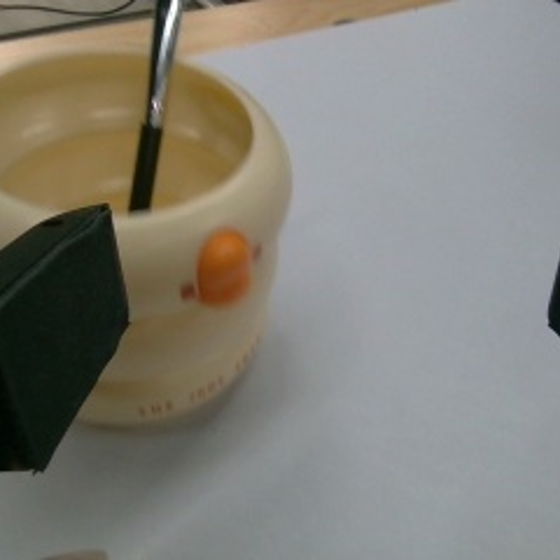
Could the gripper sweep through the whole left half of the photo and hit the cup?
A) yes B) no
A) yes

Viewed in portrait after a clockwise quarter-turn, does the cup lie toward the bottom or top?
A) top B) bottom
A) top

